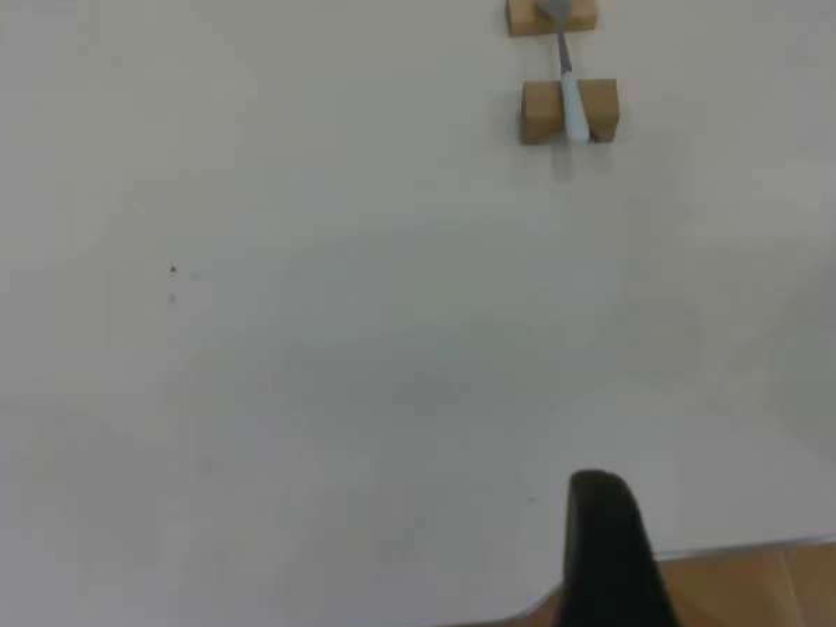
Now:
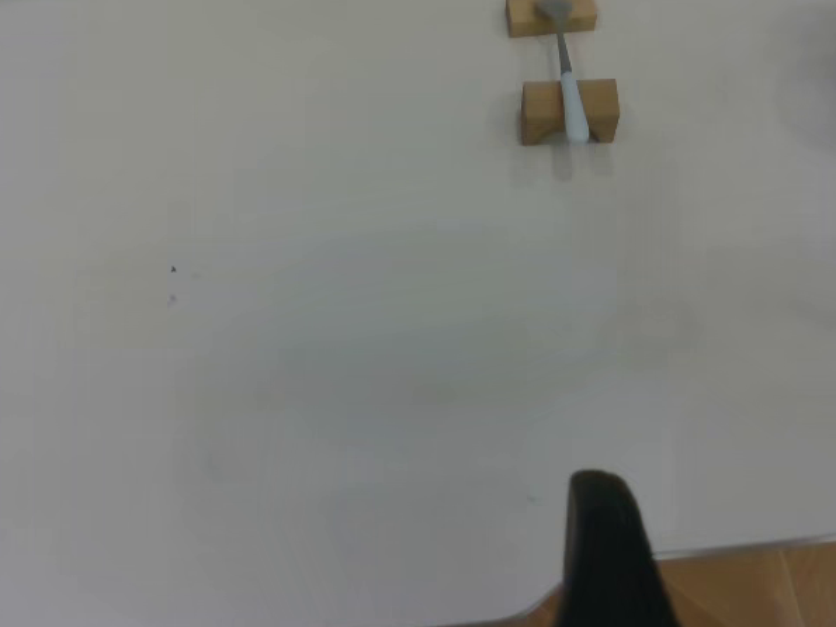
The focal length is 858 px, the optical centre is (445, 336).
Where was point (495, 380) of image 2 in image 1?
[495, 380]
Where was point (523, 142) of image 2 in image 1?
[523, 142]
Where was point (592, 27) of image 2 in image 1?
[592, 26]
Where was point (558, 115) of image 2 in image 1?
[558, 115]
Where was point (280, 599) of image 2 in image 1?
[279, 600]
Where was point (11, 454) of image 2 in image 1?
[9, 455]
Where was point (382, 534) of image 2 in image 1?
[382, 535]
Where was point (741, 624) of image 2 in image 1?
[741, 626]
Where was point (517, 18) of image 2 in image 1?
[517, 18]
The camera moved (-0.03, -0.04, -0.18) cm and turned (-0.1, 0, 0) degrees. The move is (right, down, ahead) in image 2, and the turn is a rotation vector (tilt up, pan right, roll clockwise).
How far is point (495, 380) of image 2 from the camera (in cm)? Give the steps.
In image 1: (495, 380)
Lens distortion: small
With the camera's turn undone = (495, 380) rotated by (0.1, 0, 0) degrees = (495, 378)
Shift in y = 378 - 380 = -2 px, too small to triangulate
Estimated depth ≈ 50.4 cm
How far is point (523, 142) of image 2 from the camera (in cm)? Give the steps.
In image 1: (523, 142)
Lens distortion: small
With the camera's turn undone = (523, 142) rotated by (0.1, 0, 0) degrees = (523, 140)
Shift in y = 140 - 142 = -2 px, too small to triangulate
Estimated depth ≈ 58.0 cm
